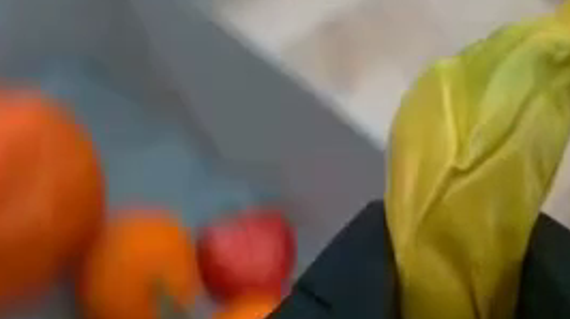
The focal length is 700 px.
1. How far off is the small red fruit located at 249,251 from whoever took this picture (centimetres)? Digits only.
27.8
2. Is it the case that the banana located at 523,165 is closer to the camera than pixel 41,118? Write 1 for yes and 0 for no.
1
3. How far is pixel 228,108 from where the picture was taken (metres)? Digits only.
0.288
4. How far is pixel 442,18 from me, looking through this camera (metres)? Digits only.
0.412
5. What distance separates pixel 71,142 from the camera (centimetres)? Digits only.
25.3
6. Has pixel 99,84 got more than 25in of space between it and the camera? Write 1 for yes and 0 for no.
0
